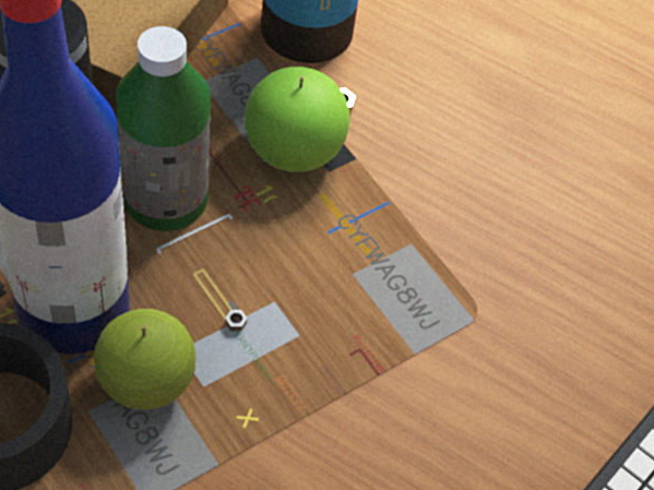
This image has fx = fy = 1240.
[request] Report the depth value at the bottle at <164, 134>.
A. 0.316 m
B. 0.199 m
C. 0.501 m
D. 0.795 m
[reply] D
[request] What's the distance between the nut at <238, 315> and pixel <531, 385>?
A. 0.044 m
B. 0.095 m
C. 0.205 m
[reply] C
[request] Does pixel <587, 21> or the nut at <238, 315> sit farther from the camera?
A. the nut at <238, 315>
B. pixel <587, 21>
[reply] B
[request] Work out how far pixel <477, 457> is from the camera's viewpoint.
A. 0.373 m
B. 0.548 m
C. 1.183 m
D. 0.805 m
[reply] D
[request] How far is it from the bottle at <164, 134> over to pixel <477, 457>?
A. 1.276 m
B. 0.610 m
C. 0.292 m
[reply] C
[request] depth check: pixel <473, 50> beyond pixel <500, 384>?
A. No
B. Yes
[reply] B
